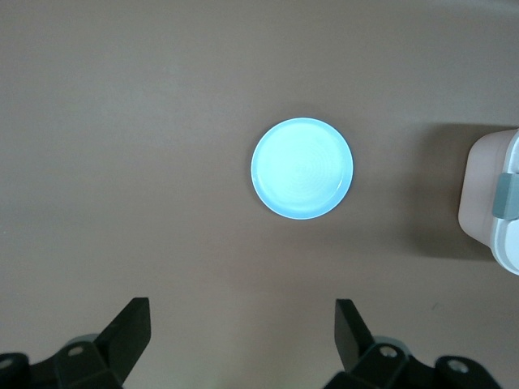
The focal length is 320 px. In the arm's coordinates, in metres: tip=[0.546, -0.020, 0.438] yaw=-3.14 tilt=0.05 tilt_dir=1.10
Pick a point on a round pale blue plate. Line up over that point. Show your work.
Round pale blue plate: at (302, 166)
Going straight down, the gripper lands at: (261, 200)
Offset right in the picture: about 0.076 m
Offset up in the picture: about 0.062 m
Picture right, in the arm's axes = (cos(yaw), sin(yaw)) = (cos(-3.14), sin(-3.14)) = (-1.000, -0.002)
Picture up, in the arm's axes = (-sin(yaw), cos(yaw)) = (0.002, -1.000)
Move = offset right * picture right + offset up * picture up = 0.076 * (-1.000, -0.002) + 0.062 * (0.002, -1.000) = (-0.076, -0.062) m
New position = tip + move = (0.546, -0.020) + (-0.076, -0.062) = (0.470, -0.082) m
Distance to move = sqrt((-0.076)^2 + (-0.062)^2) = 0.098 m
Already lined up (within 0.02 m)? 0.098 >= 0.02, so no
